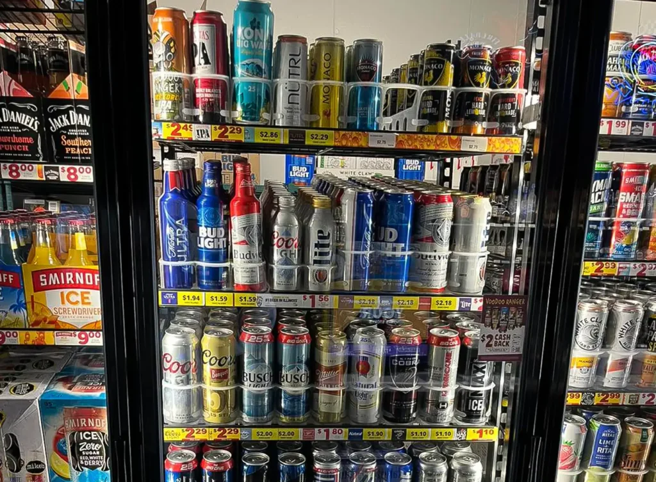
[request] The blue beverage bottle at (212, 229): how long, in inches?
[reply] About 9.2 in
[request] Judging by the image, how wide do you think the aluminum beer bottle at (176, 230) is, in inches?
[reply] About 2.5 in
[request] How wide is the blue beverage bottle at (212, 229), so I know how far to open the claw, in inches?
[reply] About 2.0 in
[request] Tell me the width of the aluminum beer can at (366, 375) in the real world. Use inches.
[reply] About 2.4 in
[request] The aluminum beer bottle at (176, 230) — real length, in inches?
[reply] About 9.2 in
